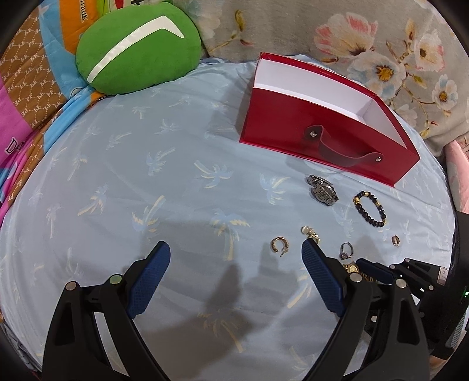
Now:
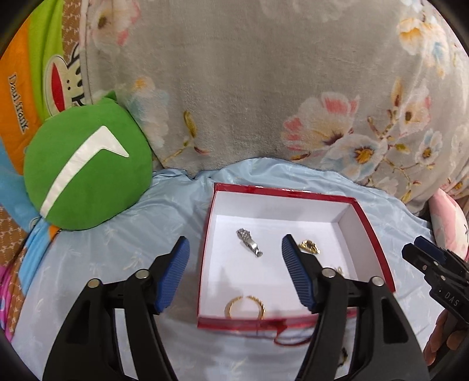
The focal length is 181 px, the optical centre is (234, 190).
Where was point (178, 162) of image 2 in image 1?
[224, 52]
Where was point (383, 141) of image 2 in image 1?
[401, 66]
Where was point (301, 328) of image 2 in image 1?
[338, 167]
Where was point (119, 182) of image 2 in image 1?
[172, 53]
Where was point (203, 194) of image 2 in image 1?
[246, 70]
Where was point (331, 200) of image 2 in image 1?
[357, 89]
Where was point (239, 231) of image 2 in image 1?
hidden
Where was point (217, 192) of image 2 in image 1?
[262, 60]
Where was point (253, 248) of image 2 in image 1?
hidden
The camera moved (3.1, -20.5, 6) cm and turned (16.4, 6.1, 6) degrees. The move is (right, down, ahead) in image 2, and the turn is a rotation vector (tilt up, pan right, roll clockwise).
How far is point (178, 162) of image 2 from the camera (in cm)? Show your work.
Match in image 1: (224, 52)
Lens distortion: too large to triangulate
Estimated depth ~ 48.2 cm
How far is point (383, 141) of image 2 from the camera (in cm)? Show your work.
Match in image 1: (401, 66)
Lens distortion: too large to triangulate
Estimated depth ~ 36.7 cm
